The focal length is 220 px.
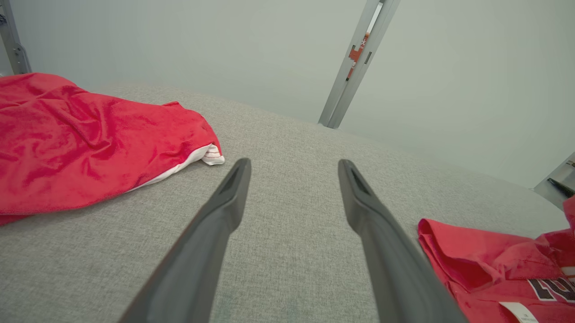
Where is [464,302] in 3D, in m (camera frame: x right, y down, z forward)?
(0.159, 0.133, 0.188)

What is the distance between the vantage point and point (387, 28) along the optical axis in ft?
1.950

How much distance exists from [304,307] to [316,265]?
3.5cm

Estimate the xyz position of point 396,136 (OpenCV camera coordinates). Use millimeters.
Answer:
(386, -65, 775)

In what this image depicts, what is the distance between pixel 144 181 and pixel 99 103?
11.4cm

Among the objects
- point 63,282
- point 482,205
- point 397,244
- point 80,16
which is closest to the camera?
point 397,244

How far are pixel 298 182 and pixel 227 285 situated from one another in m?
0.134

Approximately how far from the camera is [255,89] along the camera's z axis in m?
0.693

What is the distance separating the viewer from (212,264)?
6.4cm

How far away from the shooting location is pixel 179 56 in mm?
641

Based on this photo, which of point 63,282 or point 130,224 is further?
point 130,224

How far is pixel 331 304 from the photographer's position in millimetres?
167

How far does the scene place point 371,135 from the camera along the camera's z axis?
776 millimetres

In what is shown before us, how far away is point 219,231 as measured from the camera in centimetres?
7.1

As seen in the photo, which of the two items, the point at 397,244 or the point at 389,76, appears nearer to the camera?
the point at 397,244

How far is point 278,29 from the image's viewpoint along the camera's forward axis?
598 millimetres

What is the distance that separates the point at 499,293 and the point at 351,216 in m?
0.250

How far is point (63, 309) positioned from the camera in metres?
0.122

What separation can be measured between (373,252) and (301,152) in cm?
25.4

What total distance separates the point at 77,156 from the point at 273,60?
548 mm

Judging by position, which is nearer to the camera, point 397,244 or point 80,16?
point 397,244

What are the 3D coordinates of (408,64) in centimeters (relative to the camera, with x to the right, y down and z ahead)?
(35.8, -26.7, 64.2)

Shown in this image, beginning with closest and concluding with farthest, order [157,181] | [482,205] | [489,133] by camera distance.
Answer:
[157,181] → [482,205] → [489,133]
